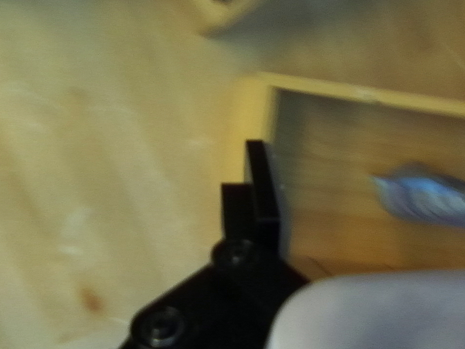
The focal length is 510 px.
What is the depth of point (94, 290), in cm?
35.2
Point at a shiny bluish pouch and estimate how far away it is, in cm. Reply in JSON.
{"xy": [448, 198], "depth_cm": 35.7}
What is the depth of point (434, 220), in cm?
37.6
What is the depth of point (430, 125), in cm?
37.7
